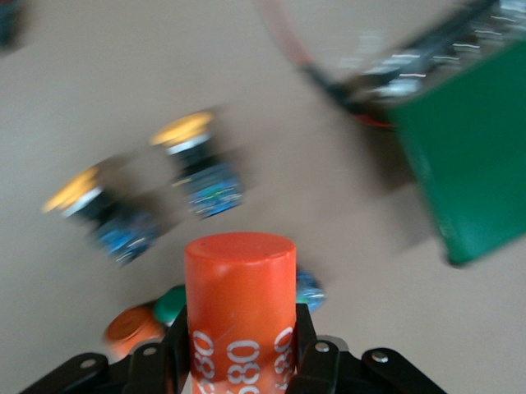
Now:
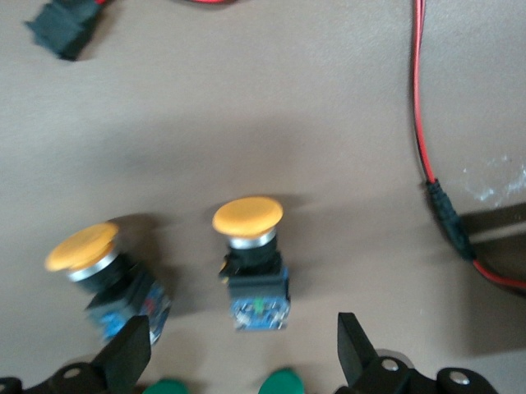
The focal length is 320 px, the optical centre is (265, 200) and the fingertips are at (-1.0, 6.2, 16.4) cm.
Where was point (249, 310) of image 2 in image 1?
[208, 198]
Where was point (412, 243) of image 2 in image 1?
[311, 116]
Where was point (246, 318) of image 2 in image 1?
[208, 205]
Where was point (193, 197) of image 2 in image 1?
[142, 132]
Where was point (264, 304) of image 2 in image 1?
[216, 189]
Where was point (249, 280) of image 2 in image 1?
[198, 174]
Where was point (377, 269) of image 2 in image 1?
[294, 145]
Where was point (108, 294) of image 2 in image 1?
[101, 217]
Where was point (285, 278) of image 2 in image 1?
[228, 166]
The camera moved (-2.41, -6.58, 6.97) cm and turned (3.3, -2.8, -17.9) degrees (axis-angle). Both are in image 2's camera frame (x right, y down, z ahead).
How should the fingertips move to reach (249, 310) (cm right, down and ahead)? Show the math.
Same point in image 1: (208, 198)
Lens distortion: small
Without the rotation = (208, 198) rotated by (-3.3, 2.8, 17.9) degrees = (224, 201)
Disparity in y = 201 − 310 = -109 px
Pixels from centre = 201 − 200 = 1 px
Depth = (focal length × move down − pixels from centre × move ahead) / disparity = (320 × (-6.58) − 1 × 6.97) / (-109) = (-2105.6 − 6.97) / (-109) = -2112.57 / (-109) = 19.4 cm
Right of the camera = (x − centre x) × depth / focal length = (249 − 265) × 19.4 / 320 = -1.0 cm
Down from the camera = (y − centre y) × depth / focal length = (310 − 200) × 19.4 / 320 = 6.7 cm
From the fingertips = (right, down, depth) − fingertips = (-1.0, 6.7, 19.4) − (-1.0, 6.2, 16.4) = (0.0, 0.5, 3.0) cm
Between the fingers? no
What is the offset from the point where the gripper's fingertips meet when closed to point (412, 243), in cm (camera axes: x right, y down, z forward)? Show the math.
Same point in image 1: (311, 116)
Lens distortion: small
Without the rotation = (311, 116) rotated by (-3.3, 2.8, 17.9) degrees = (347, 155)
Disparity in y = 155 − 243 = -88 px
Pixels from centre = 155 − 200 = -45 px
Depth = (focal length × move down − pixels from centre × move ahead) / disparity = (320 × (-6.58) − (-45) × 6.97) / (-88) = (-2105.6 − (-313.65)) / (-88) = -1791.95 / (-88) = 20.4 cm
Right of the camera = (x − centre x) × depth / focal length = (412 − 265) × 20.4 / 320 = 9.4 cm
Down from the camera = (y − centre y) × depth / focal length = (243 − 200) × 20.4 / 320 = 2.7 cm
From the fingertips = (right, down, depth) − fingertips = (9.4, 2.7, 20.4) − (-1.0, 6.2, 16.4) = (10.4, -3.5, 4.0) cm
Between the fingers? no
